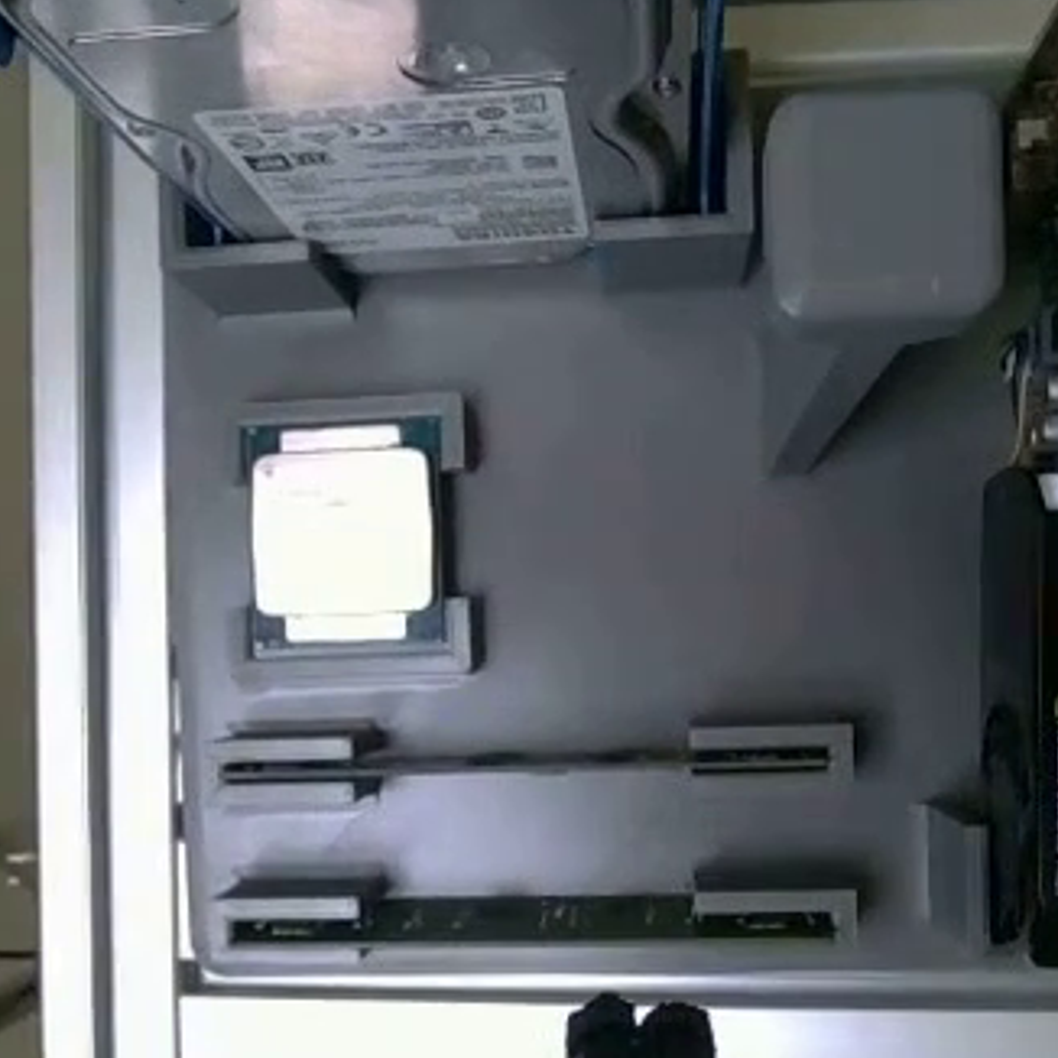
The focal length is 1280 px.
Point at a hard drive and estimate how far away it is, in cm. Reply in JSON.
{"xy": [400, 89], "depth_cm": 20.1}
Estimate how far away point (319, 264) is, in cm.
27.6
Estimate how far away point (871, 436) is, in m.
0.290
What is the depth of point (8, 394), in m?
1.222
